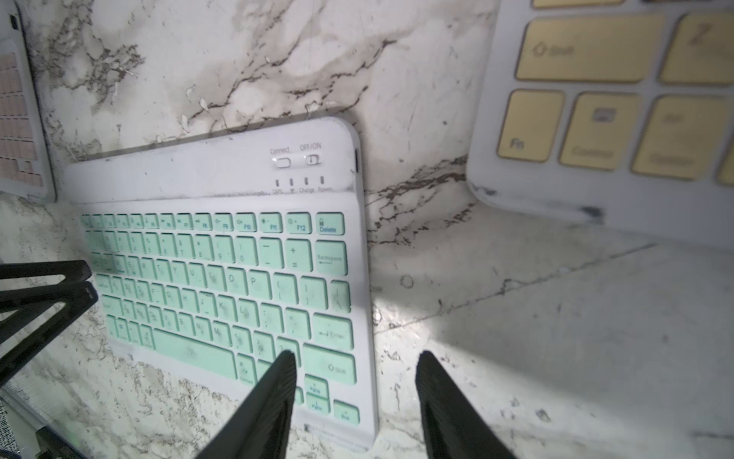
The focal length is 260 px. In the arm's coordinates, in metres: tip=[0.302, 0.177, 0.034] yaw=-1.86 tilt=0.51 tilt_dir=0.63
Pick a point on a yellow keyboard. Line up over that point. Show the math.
Yellow keyboard: pixel (602, 140)
Going straight down, the gripper lands at: (381, 333)
Offset right in the picture ≈ 0.067 m
Offset up in the picture ≈ 0.075 m
Picture right, in the arm's axes = (cos(yaw), sin(yaw)) = (cos(-1.86), sin(-1.86)) = (-0.285, -0.958)
Picture up, in the arm's axes = (-sin(yaw), cos(yaw)) = (0.958, -0.285)
Move = offset right × picture right + offset up × picture up = 0.067 × (-0.285, -0.958) + 0.075 × (0.958, -0.285) = (0.053, -0.086) m
Goal = tip + move = (0.302, 0.177) + (0.053, -0.086) = (0.355, 0.091) m
Distance to move = √(0.053² + (-0.086)²) = 0.101 m
Lined up before the move (within 0.02 m)? 0.101 ≥ 0.02, so no
